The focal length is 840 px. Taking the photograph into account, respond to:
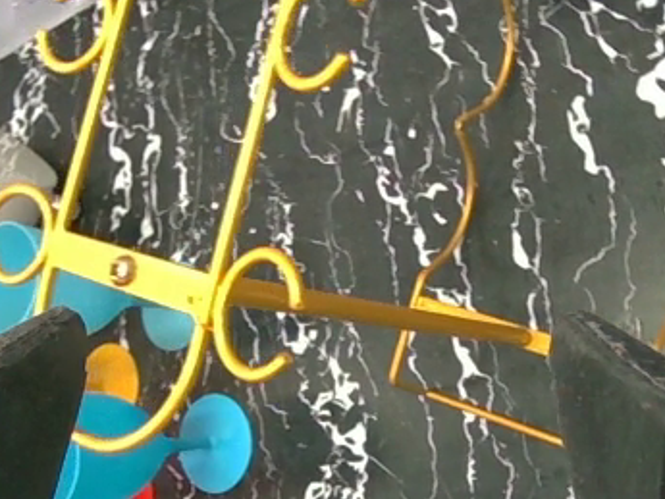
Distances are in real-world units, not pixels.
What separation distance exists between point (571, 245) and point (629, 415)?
0.423 m

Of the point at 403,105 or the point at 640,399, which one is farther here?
the point at 403,105

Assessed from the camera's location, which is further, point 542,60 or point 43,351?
point 542,60

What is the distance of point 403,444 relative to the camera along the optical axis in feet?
1.847

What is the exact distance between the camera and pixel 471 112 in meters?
0.560

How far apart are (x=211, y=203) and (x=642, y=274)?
358 millimetres

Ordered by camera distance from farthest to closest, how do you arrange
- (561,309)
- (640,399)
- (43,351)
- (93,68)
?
(93,68) → (561,309) → (43,351) → (640,399)

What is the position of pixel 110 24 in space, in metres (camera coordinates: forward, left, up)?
(0.278, 0.074, 0.075)

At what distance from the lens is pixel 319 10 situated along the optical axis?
2.186 feet

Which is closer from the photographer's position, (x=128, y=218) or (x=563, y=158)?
(x=563, y=158)

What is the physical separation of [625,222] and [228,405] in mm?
329

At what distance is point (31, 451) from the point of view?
126 mm

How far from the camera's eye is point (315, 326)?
61.9 cm

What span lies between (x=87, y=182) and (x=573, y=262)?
48.0cm

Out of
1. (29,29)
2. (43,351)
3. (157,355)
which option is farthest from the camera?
(29,29)

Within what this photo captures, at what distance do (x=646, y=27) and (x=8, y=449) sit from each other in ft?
1.601

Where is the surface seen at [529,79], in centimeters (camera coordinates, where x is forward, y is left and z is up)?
(55.0, -13.1, 11.3)

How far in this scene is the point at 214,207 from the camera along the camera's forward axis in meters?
0.697

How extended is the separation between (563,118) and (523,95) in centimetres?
3.4

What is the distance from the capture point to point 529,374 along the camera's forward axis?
0.520 metres

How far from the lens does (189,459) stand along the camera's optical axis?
2.190 feet

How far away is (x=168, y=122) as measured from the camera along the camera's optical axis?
0.747 m

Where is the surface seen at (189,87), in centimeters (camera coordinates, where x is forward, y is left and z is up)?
(73.6, 12.5, 14.3)
